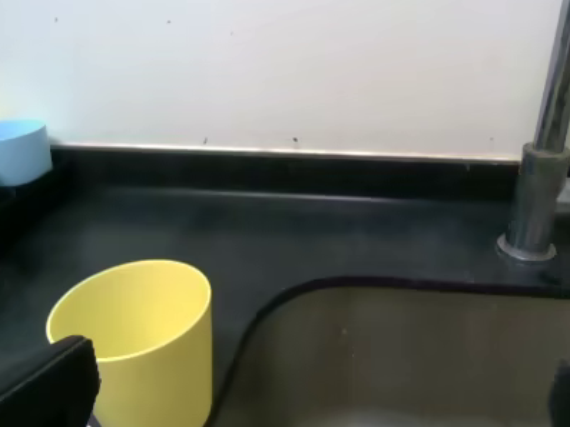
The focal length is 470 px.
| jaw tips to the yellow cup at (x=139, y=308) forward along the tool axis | 13.7 cm |
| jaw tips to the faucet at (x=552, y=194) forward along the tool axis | 26.8 cm |
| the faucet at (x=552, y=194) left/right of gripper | right |
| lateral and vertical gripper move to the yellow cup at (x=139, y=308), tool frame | 10.8 cm to the left, 10.1 cm down |
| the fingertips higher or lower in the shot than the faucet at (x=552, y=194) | lower |
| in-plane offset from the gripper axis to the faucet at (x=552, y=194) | 17.8 cm to the right, 9.1 cm down |
